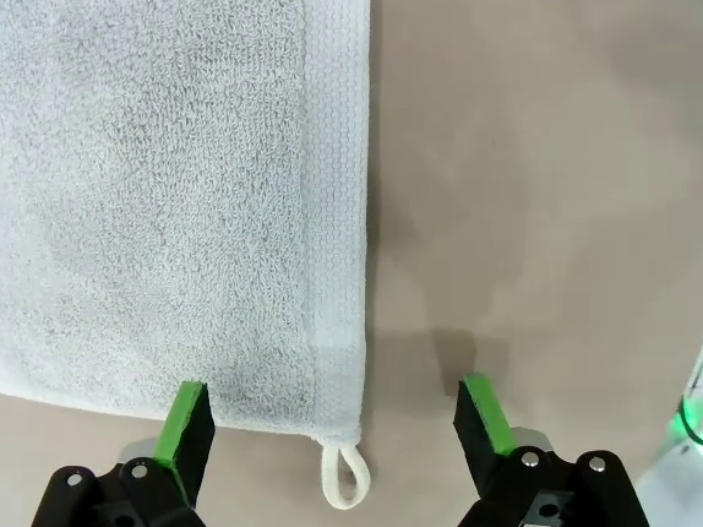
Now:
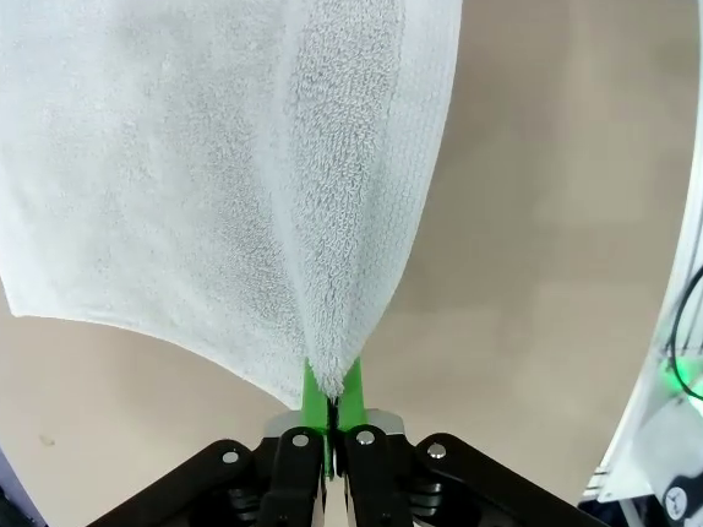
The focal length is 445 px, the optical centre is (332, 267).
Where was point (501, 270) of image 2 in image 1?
[446, 346]
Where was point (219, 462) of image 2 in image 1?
on the gripper
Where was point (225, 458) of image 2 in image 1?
on the gripper
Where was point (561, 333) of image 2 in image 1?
[543, 429]
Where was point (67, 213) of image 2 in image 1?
out of view
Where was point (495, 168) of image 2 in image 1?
[429, 177]
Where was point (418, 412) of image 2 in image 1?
[334, 525]
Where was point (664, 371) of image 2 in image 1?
[668, 416]
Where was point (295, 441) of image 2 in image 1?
on the gripper
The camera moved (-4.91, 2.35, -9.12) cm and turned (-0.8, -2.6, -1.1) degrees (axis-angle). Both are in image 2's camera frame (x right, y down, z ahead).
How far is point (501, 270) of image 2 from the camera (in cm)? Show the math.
In image 1: (446, 346)
Lens distortion: too large to triangulate
Depth ≈ 23.3 cm
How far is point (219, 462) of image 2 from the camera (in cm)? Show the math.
In image 1: it moves with the camera, so can't triangulate
Depth ≈ 9.6 cm
